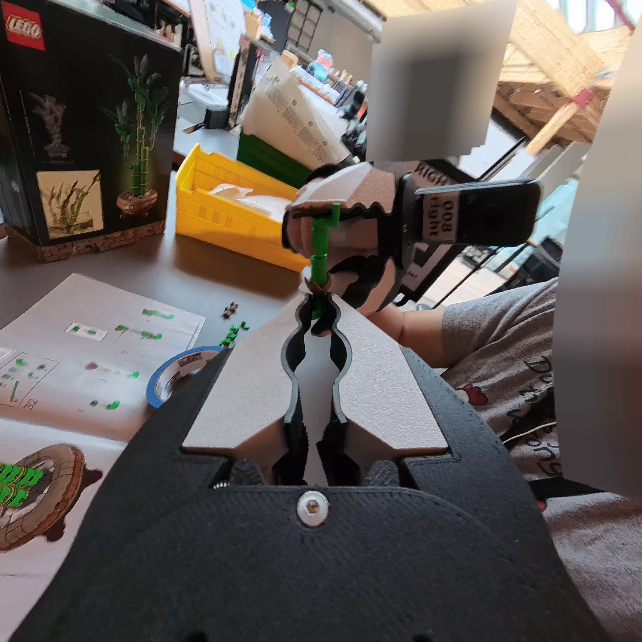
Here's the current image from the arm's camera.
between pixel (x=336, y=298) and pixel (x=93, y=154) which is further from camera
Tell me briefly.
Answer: Pixel (x=93, y=154).
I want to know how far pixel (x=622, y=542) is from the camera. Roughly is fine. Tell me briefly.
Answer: Somewhere near 0.22 m.
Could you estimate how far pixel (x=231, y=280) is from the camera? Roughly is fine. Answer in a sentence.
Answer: It's 0.50 m away.
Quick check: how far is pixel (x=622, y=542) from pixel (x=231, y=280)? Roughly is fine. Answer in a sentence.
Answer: The distance is about 0.56 m.
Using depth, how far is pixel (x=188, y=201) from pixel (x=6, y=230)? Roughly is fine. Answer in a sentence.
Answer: It's about 0.23 m.
